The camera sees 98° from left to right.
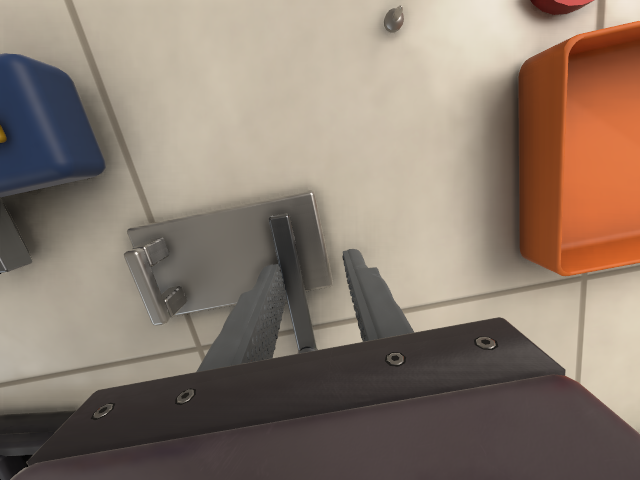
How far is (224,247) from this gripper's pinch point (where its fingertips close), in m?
0.064

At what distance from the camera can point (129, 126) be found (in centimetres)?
17.6

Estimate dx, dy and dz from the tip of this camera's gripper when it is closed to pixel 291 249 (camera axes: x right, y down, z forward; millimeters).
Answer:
(-14, -16, -5)

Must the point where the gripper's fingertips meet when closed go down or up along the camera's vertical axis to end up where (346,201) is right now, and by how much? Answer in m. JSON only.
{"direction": "up", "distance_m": 0.049}

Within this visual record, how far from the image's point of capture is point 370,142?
0.180 m

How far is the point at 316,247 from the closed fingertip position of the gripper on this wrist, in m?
0.018

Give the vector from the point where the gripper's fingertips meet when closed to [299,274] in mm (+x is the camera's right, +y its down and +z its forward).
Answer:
(-10, 1, 0)

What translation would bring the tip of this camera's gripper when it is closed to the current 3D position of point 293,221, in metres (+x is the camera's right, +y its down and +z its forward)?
(-0.014, -0.035, 0.000)

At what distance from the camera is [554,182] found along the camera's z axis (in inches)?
6.18

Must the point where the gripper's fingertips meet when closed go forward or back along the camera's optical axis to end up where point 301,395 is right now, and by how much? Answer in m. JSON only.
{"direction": "back", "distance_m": 0.125}

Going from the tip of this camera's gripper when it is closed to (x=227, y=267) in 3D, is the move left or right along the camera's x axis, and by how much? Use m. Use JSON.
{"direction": "left", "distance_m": 0.060}

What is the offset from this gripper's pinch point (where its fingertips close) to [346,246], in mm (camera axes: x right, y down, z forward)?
(23, -18, 15)

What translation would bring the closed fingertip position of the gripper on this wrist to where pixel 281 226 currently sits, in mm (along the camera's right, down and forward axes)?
(-20, -31, -9)

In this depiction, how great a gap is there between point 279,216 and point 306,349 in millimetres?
97

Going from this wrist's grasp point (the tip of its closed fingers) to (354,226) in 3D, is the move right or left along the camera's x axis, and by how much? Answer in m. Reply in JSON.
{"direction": "right", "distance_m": 0.028}

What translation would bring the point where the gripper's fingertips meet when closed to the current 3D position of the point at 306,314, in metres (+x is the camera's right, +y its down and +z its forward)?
(-0.005, 0.029, 0.008)

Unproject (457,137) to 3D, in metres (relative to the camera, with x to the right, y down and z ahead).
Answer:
(0.089, -0.066, 0.180)

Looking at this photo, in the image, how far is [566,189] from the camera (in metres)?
0.187
